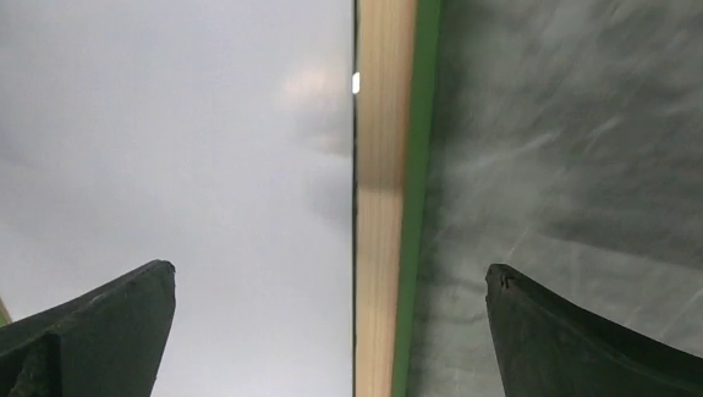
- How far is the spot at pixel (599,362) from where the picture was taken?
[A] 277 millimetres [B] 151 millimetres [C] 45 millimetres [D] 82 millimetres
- D
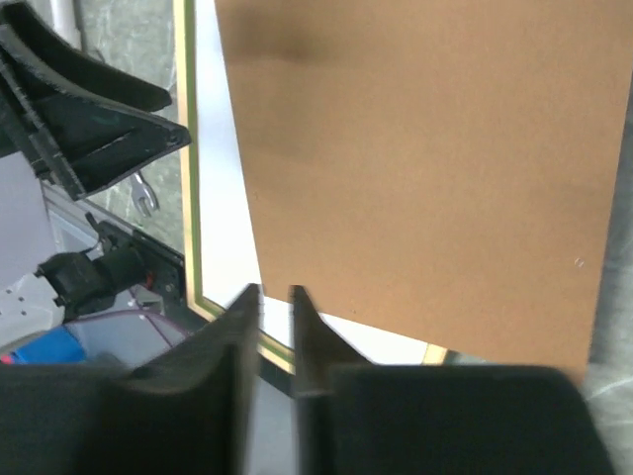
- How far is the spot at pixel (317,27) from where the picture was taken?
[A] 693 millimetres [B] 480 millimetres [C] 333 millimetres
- C
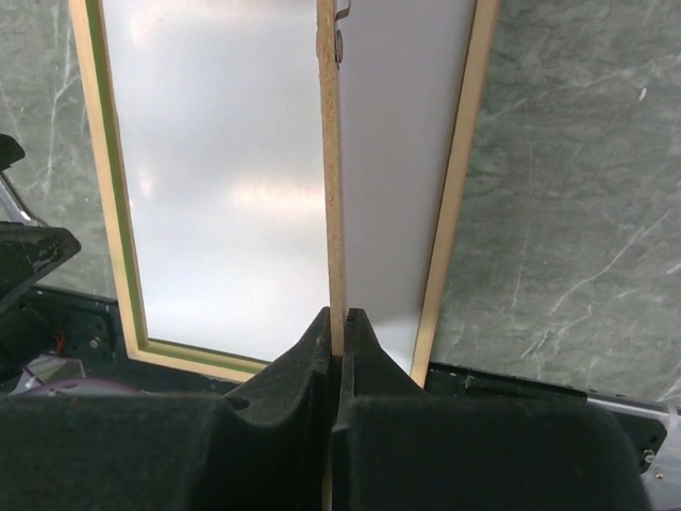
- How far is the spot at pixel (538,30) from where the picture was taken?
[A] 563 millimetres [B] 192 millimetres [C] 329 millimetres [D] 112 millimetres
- C
